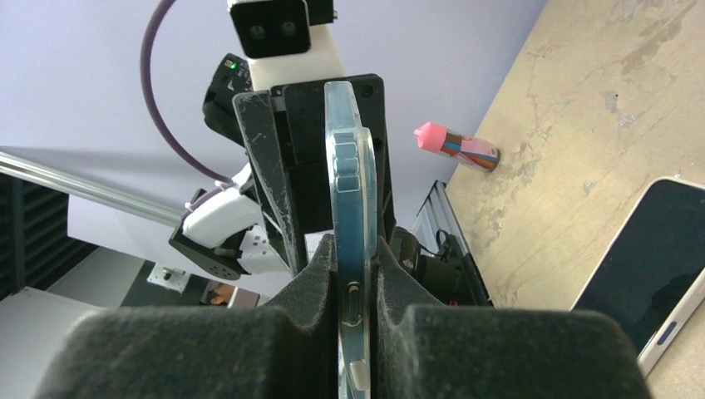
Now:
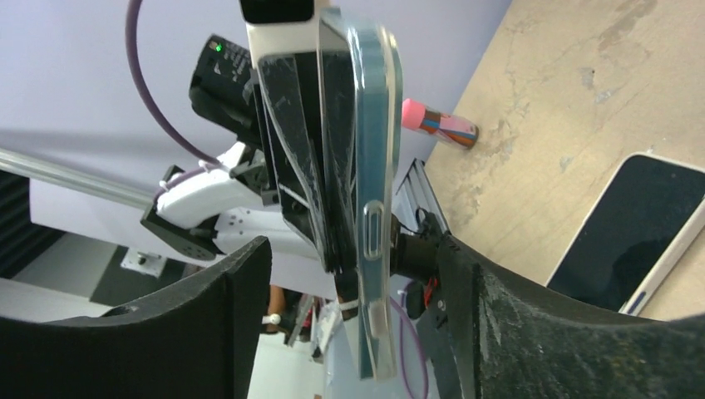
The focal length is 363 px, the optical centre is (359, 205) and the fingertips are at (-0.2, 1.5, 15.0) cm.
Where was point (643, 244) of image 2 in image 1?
[672, 271]
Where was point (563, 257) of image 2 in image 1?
[587, 282]
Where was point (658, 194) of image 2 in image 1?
[687, 219]
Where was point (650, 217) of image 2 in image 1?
[678, 243]
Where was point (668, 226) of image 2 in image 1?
[697, 252]
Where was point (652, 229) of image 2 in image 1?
[680, 254]
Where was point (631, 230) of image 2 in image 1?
[658, 256]
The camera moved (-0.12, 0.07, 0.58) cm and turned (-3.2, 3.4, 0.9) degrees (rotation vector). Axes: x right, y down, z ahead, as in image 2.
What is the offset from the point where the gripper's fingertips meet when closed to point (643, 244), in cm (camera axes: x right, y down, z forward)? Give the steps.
Same point in image 1: (672, 271)
Lens distortion: small
Without the rotation = (672, 271) rotated by (3.2, -3.4, -0.9) degrees = (635, 243)
Parallax in x = 635 − 643 = -8 px, too small to triangulate
Depth ≈ 25.1 cm
Right of the camera ≈ 20.0 cm
Down from the camera ≈ 2.8 cm
From the fingertips = (right, down, depth) − fingertips = (20.0, 2.8, 25.1) − (-0.2, 1.5, 15.0) = (20.2, 1.3, 10.1) cm
Is that point where the fingertips would close? no
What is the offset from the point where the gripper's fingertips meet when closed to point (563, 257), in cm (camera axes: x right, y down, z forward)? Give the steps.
Same point in image 1: (587, 282)
Lens distortion: small
Without the rotation = (587, 282) rotated by (3.2, -3.4, -0.9) degrees = (557, 256)
Parallax in x = 557 − 563 = -6 px, too small to triangulate
Depth ≈ 31.6 cm
Right of the camera ≈ 18.0 cm
Down from the camera ≈ 4.6 cm
From the fingertips = (right, down, depth) − fingertips = (18.0, 4.6, 31.6) − (-0.2, 1.5, 15.0) = (18.2, 3.1, 16.6) cm
Is that point where the fingertips would close? no
